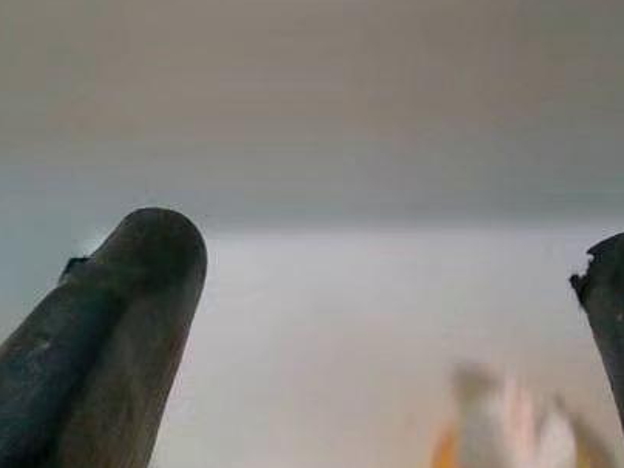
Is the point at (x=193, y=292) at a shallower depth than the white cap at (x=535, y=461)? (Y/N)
Y.
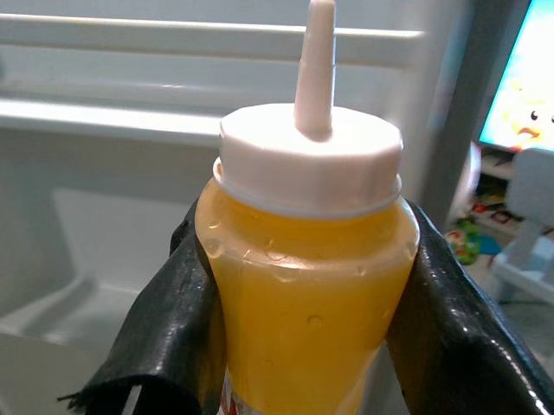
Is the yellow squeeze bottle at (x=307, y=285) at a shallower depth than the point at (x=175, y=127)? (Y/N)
Y.
